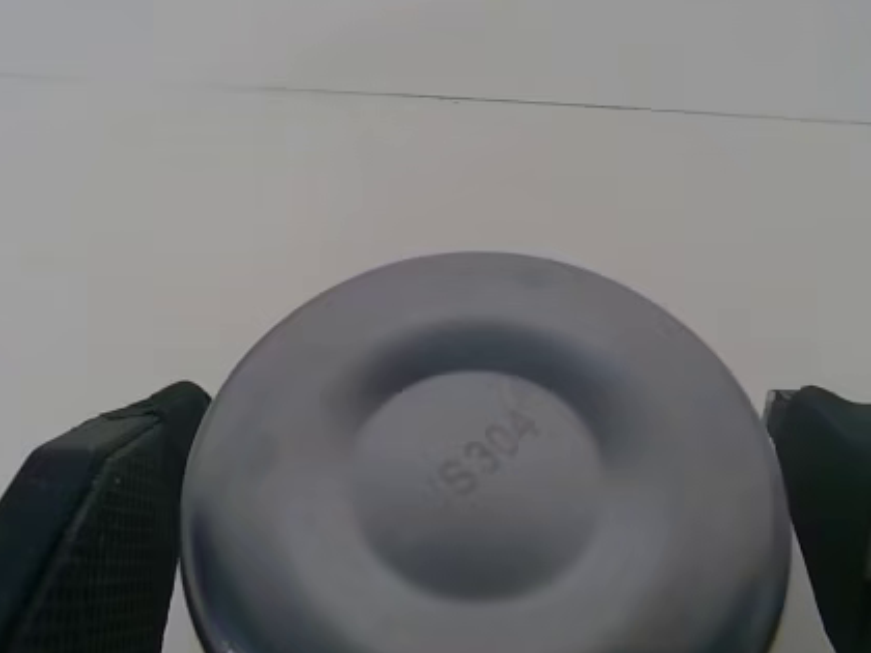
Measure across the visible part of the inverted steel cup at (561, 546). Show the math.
True span ~ 5.2 cm
Edges: (183, 546), (789, 546)
Span in pixels = 789 - 183 = 606 px
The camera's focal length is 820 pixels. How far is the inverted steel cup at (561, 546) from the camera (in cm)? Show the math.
Depth = focal length * true span / span in pixels = 820 * 5.2 / 606 = 7.0 cm
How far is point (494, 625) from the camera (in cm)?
6.2
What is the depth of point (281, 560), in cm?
6.5
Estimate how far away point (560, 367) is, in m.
0.072
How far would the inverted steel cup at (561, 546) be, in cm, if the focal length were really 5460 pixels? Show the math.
Depth = focal length * true span / span in pixels = 5460 * 5.2 / 606 = 46.9 cm
